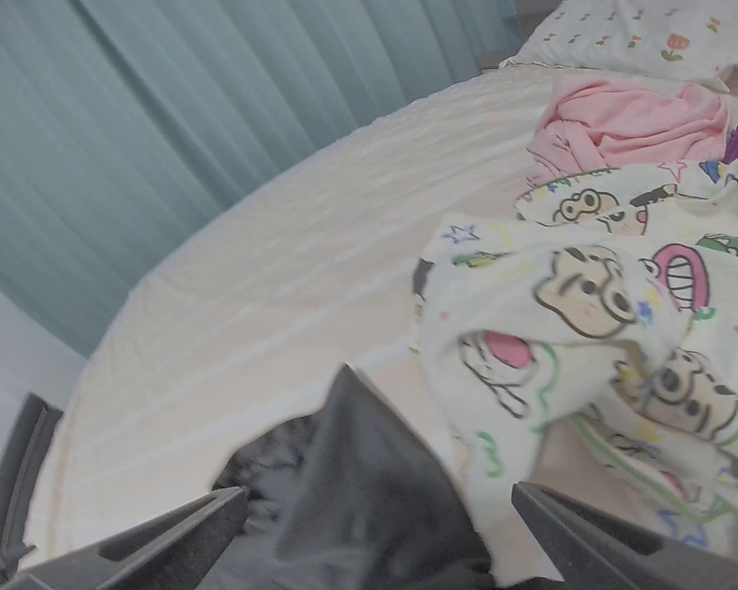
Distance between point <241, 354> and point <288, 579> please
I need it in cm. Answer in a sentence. The direct distance between point <241, 354> and point <288, 579> works out to 21.9 cm.
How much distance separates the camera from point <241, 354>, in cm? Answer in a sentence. Along the camera's viewing axis, point <241, 354> is 28.4 cm out.
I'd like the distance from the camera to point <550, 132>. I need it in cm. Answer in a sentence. Relative to the camera, point <550, 132> sits at a depth of 22.3 cm.
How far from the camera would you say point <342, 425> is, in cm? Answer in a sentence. The distance between the lens and point <342, 425> is 15.5 cm.
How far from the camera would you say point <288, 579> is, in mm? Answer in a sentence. From the viewpoint of this photo, point <288, 579> is 104 mm away.
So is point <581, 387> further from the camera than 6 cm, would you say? yes
